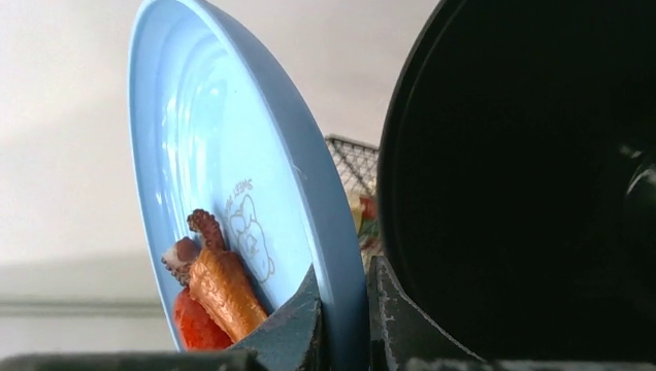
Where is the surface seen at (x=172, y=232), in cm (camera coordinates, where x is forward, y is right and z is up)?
(25.7, -8.6, -2.7)

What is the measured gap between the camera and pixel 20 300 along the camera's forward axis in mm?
960

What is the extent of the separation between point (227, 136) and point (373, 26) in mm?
387

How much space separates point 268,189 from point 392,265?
0.386ft

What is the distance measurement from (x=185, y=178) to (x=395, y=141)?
130mm

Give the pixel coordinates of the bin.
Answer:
(600, 157)

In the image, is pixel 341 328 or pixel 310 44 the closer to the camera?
pixel 341 328

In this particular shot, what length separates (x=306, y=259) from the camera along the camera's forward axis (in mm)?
159

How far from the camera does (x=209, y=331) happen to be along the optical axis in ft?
0.693

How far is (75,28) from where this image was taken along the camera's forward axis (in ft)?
1.620

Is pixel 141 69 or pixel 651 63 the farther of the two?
pixel 651 63

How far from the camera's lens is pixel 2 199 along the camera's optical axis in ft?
2.315

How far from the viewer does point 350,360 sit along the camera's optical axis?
9.9cm

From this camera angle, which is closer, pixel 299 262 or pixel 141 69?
pixel 299 262

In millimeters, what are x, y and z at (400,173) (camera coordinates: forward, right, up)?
(288, 48, 8)

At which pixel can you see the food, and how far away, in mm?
(219,292), 197 mm

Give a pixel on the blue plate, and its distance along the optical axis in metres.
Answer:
[208,126], 0.205 metres

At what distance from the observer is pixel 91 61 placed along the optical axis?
0.528 meters

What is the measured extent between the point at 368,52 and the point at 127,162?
38.3 centimetres

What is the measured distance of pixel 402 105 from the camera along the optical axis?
0.287 meters
